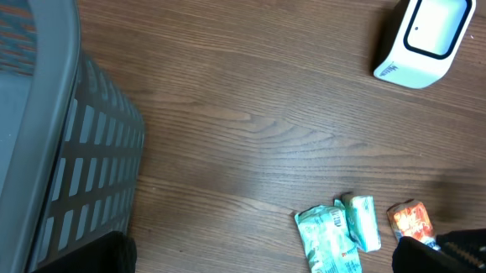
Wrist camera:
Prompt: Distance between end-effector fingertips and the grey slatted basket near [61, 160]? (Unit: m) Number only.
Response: 0.14

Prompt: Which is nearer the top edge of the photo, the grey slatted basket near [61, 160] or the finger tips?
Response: the grey slatted basket near [61, 160]

